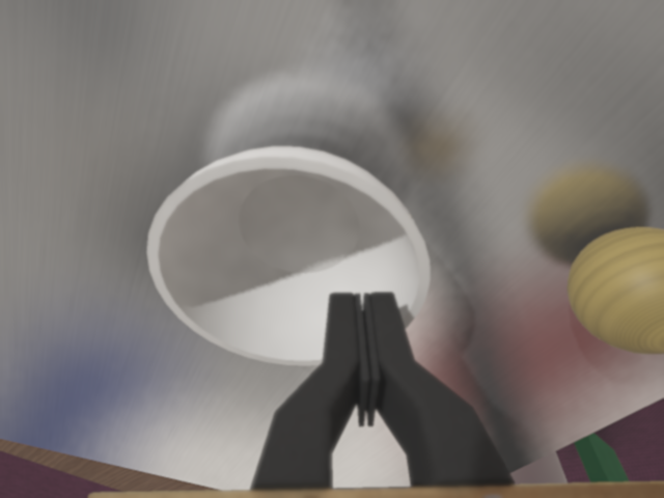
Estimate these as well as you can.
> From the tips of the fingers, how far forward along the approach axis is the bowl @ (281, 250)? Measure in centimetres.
3.2cm
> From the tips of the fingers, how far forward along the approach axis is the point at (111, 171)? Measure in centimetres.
3.9cm
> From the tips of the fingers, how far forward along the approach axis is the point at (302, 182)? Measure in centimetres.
3.1cm
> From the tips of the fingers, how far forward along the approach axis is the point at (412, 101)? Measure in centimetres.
3.4cm
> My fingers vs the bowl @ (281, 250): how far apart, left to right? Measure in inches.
left 1.0in
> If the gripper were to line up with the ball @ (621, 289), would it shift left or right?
right
